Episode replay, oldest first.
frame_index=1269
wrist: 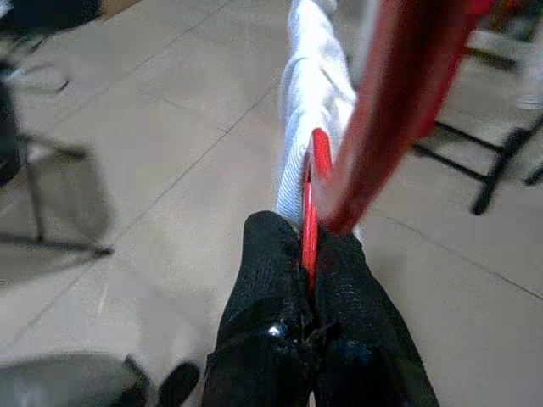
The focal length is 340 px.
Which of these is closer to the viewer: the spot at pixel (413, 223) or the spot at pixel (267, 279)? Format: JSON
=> {"estimate": "spot at pixel (267, 279)"}
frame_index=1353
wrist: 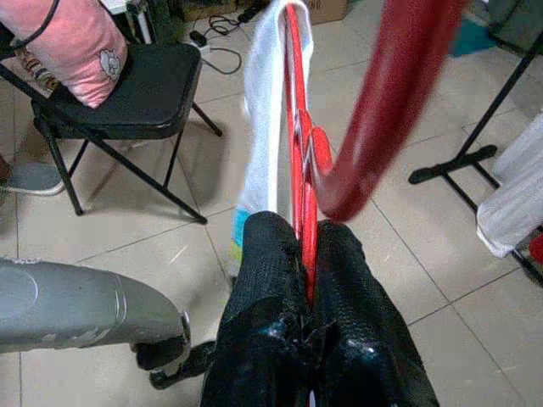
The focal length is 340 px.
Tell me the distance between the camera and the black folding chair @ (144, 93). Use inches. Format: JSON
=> {"estimate_in": 35.9}
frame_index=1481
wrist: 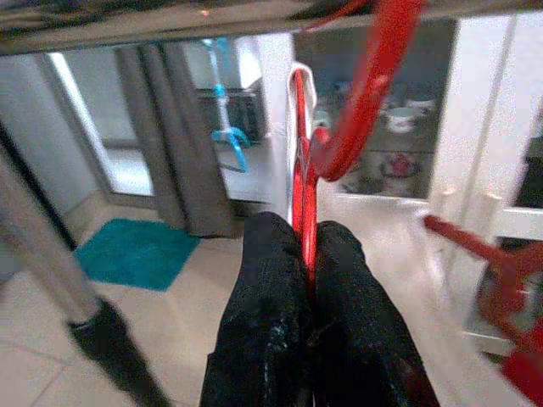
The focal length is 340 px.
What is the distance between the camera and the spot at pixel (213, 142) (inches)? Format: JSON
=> {"estimate_in": 40.7}
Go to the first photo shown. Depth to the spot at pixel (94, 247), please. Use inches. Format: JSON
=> {"estimate_in": 39.1}
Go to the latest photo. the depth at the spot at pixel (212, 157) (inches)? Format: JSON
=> {"estimate_in": 40.9}
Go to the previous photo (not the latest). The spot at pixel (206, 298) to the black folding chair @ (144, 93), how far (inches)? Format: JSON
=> {"estimate_in": 22.8}
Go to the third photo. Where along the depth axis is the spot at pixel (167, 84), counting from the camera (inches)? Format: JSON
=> {"estimate_in": 36.4}
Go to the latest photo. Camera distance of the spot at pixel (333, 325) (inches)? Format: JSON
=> {"estimate_in": 2.5}
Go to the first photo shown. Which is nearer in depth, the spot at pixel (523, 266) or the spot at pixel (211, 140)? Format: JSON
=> {"estimate": "spot at pixel (523, 266)"}
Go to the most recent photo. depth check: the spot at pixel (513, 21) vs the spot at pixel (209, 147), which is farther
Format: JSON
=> {"estimate": "spot at pixel (209, 147)"}
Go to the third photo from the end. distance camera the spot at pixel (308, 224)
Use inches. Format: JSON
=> {"estimate_in": 3.1}
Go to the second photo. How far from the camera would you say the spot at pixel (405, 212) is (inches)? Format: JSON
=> {"estimate_in": 43.0}
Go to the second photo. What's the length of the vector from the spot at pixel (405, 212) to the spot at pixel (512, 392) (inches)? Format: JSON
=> {"estimate_in": 20.5}
